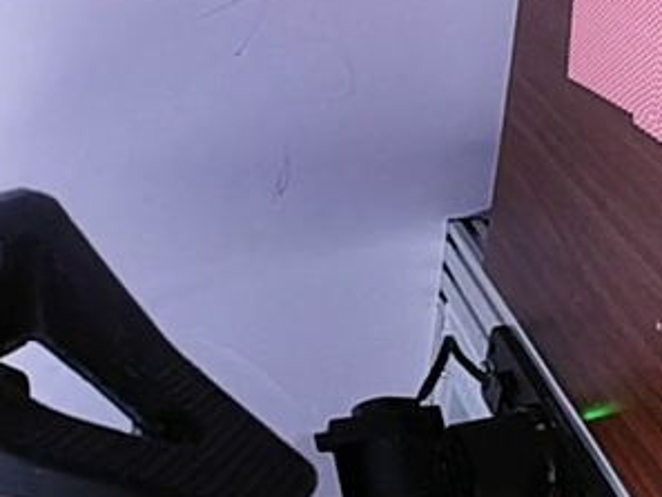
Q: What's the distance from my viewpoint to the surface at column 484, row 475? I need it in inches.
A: 17.1
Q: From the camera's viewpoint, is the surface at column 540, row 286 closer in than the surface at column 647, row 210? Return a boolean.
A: false
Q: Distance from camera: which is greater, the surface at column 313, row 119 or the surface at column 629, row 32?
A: surface at column 313, row 119
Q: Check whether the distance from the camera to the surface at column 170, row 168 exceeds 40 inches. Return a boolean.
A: false
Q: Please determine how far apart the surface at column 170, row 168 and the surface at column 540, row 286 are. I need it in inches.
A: 10.8
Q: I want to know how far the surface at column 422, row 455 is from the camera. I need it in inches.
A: 16.4
